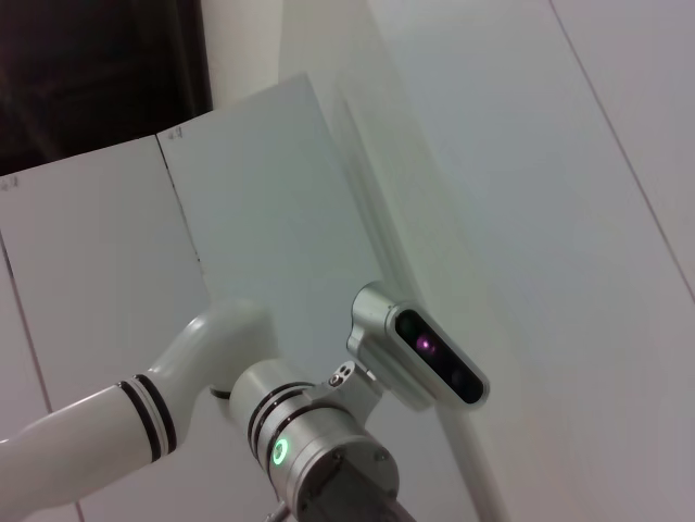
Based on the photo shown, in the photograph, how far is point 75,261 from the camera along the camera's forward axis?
1408 mm

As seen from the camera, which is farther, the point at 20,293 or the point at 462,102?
the point at 20,293

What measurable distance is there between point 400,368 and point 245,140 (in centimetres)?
114.5

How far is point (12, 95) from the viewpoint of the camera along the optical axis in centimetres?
354.6

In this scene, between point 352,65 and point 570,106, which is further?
point 352,65

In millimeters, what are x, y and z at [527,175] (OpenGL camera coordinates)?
(193, 99, -742)

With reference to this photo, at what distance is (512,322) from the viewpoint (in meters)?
0.894

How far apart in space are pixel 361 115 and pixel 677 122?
2.540ft

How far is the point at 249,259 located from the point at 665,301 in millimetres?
935

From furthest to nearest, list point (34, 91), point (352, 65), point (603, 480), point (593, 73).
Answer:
point (34, 91) → point (352, 65) → point (603, 480) → point (593, 73)

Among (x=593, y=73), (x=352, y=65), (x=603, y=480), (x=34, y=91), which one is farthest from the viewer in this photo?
(x=34, y=91)

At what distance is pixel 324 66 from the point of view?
1361mm

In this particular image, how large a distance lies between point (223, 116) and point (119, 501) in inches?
32.72

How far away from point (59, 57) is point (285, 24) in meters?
2.467

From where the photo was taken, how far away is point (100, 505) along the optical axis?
1.321 metres

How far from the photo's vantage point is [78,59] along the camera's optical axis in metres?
3.594

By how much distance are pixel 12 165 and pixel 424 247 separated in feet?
11.782

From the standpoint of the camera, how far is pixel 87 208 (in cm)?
143.8

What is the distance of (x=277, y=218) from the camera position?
139.2 cm

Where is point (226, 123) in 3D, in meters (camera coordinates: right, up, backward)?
(-0.284, 0.310, -1.458)

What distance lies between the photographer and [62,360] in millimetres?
1360

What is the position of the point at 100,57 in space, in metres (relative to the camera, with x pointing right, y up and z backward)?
(-1.402, 1.136, -3.656)

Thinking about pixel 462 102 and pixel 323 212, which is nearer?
pixel 462 102
